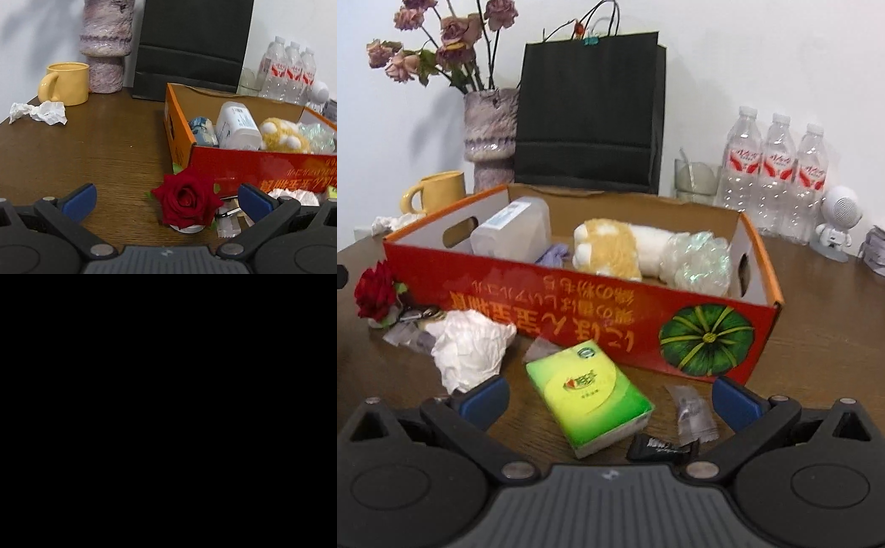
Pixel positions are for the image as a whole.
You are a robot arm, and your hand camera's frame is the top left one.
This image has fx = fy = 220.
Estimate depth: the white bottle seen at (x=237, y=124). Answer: 277 mm
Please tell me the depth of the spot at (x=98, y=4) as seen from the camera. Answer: 412 mm
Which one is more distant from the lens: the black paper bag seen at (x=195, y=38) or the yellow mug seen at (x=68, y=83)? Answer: The black paper bag
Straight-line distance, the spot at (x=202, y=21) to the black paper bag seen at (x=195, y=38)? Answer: 45 mm
